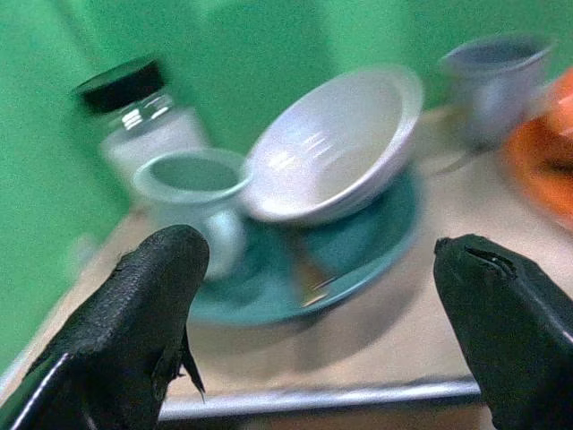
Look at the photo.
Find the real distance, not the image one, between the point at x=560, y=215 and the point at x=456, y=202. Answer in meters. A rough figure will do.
around 0.07m
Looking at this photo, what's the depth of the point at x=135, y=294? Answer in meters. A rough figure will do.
around 0.06m
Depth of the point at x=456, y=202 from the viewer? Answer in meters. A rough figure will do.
around 0.29m
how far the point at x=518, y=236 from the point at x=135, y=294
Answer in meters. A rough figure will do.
around 0.25m
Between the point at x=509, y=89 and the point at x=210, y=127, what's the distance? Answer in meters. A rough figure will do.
around 0.31m
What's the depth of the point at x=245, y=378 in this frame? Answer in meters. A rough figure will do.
around 0.22m
